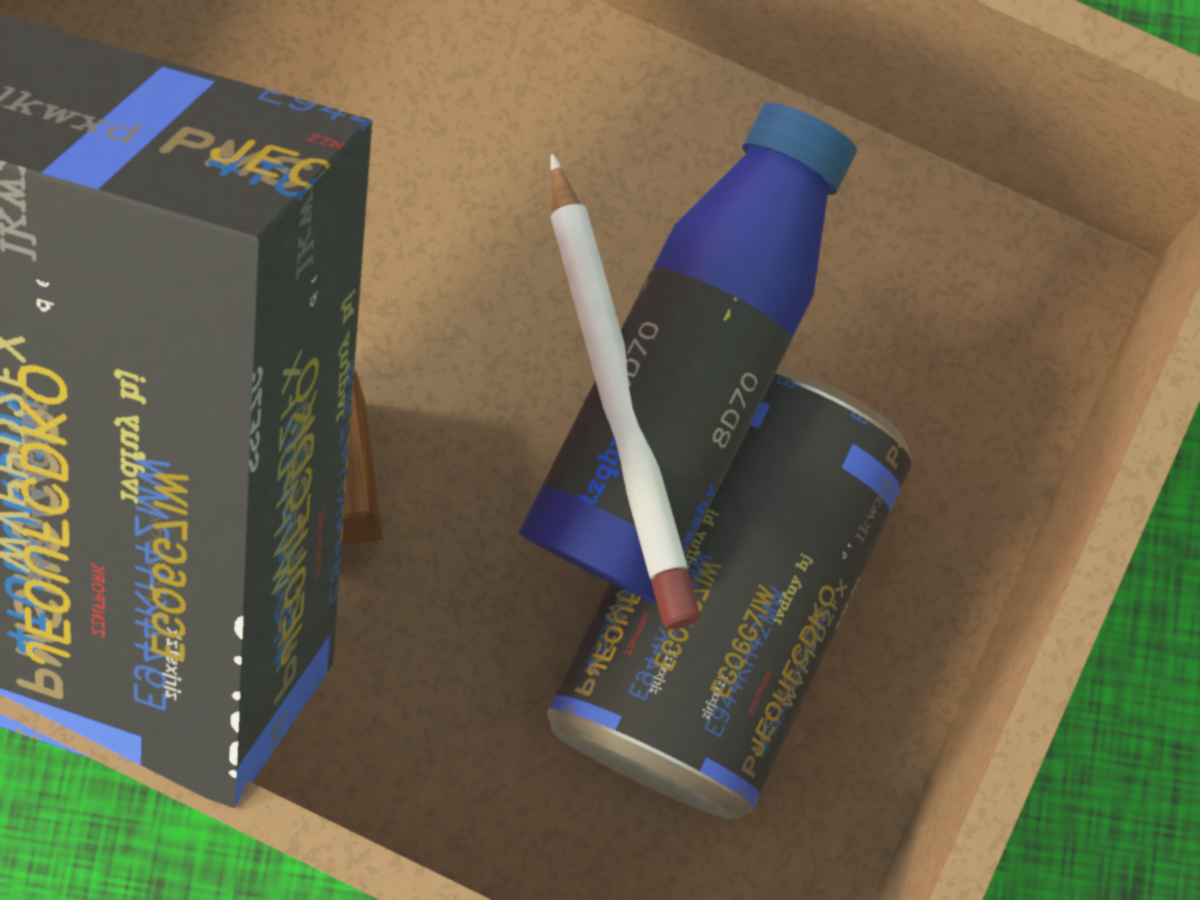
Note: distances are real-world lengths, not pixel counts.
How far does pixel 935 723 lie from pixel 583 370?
155 mm

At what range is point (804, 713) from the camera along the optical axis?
2.408 feet

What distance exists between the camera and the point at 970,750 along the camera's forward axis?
0.662 m

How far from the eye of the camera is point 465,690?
733 mm

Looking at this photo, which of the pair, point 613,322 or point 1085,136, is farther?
point 1085,136

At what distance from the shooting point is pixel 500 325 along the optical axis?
0.758 m

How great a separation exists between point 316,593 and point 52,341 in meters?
0.112

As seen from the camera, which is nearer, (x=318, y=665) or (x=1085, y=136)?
(x=318, y=665)

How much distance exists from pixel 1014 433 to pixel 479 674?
0.184 m

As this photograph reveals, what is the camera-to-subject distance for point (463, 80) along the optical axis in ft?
2.542

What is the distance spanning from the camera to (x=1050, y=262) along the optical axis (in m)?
0.767

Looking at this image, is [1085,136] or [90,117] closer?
[90,117]

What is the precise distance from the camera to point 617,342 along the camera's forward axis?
25.96 inches

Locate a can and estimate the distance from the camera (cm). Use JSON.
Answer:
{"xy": [754, 604], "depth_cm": 67.5}

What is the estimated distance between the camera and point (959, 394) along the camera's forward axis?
2.482 feet

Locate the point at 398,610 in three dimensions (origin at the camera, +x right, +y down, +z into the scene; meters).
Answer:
(-0.062, 0.049, 0.738)

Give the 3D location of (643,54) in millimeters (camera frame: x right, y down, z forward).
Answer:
(14, -128, 778)

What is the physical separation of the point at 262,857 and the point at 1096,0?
385 mm
